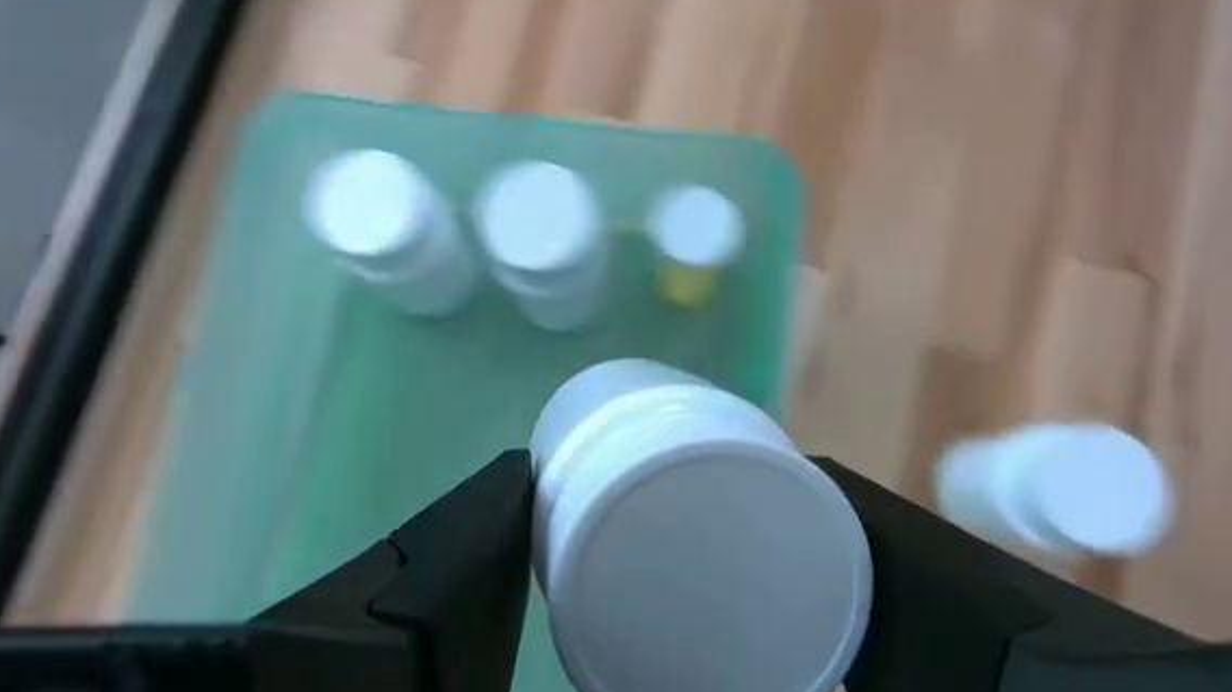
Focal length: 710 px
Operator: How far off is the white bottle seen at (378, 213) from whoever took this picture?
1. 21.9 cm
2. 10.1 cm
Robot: 1
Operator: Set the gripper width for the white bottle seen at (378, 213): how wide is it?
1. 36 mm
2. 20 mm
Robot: 1
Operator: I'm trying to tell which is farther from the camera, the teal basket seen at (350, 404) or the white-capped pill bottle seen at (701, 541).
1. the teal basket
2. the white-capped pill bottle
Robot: 1
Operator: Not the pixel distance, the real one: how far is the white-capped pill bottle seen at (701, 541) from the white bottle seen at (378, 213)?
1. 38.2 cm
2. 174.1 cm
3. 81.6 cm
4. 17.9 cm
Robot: 4
